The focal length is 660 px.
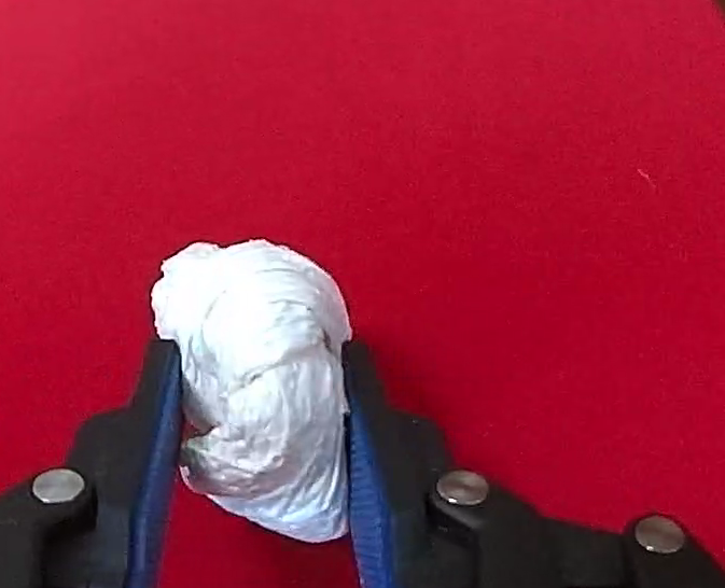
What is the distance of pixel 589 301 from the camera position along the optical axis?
0.152 m

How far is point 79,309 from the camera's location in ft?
0.513

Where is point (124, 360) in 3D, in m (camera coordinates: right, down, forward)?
(-0.055, 0.017, 0.148)

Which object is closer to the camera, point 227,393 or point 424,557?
point 424,557

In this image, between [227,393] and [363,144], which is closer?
[227,393]

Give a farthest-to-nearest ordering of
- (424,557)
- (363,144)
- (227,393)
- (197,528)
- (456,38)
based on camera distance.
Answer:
(456,38), (363,144), (197,528), (227,393), (424,557)

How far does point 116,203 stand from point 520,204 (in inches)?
4.29

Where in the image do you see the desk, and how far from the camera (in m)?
(248, 117), 0.188 m

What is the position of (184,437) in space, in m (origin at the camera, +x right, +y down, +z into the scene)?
(-0.029, 0.024, 0.106)

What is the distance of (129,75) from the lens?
203 mm

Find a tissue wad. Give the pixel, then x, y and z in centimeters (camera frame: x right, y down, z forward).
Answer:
[264, 397], at (-1.4, 1.6, 9.7)

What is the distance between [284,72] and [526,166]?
0.081 metres

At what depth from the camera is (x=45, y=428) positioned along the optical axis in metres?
0.139

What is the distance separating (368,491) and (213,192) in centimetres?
10.9

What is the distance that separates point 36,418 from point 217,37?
0.461 ft

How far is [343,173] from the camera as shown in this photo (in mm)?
175

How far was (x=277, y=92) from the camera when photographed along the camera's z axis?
0.636ft

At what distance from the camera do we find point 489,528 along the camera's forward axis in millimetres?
79

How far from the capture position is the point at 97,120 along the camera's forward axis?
0.192m
